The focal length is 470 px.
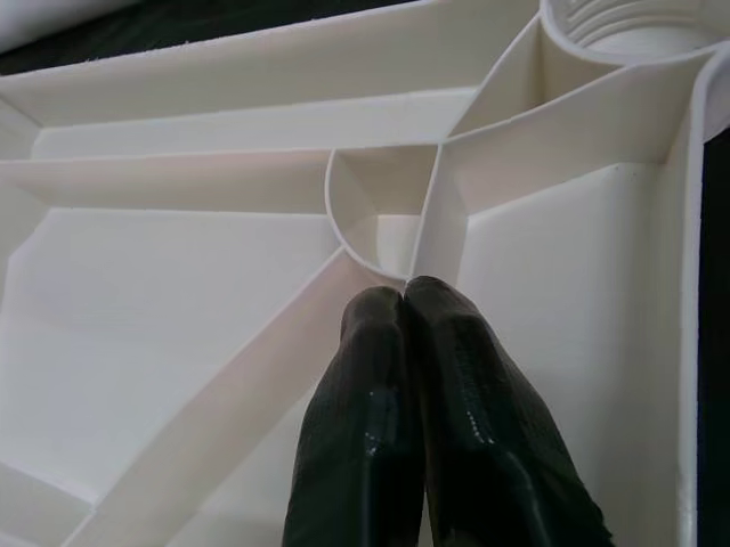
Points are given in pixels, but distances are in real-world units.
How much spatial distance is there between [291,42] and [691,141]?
0.134 m

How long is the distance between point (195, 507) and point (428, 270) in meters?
0.090

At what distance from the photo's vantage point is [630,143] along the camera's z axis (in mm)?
119

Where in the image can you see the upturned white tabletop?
(171, 285)

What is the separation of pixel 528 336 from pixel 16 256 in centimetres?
24.3

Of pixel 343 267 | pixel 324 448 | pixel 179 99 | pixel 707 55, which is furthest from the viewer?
pixel 179 99

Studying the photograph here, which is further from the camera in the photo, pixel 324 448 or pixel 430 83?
pixel 430 83

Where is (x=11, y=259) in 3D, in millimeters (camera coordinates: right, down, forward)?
(-176, -6, 228)

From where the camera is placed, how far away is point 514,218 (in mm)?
133

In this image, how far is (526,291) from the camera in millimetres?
122

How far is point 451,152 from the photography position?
12.4cm

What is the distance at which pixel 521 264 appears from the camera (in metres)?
0.126

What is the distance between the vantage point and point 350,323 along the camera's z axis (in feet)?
0.262

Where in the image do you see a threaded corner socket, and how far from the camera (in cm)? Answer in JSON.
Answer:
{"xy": [640, 24], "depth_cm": 13.6}

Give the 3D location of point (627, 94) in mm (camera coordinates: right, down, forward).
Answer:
(60, -41, 106)

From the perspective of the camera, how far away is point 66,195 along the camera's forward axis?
22.1 cm

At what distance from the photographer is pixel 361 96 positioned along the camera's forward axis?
17.9 centimetres

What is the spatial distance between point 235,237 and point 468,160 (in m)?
0.094

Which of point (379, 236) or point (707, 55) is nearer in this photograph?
point (707, 55)
